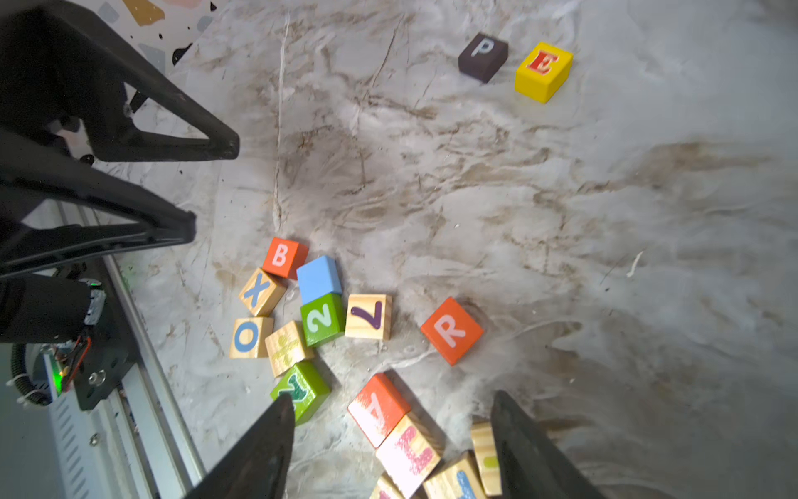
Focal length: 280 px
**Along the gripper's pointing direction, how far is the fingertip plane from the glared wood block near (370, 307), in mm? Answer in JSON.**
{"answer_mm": 100}

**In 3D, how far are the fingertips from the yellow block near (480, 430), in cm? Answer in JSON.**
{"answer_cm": 9}

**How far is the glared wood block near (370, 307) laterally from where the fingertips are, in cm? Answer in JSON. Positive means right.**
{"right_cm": -2}

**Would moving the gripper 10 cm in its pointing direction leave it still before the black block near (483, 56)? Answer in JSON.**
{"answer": true}

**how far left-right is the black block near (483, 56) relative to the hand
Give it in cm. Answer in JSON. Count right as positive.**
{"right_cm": 7}

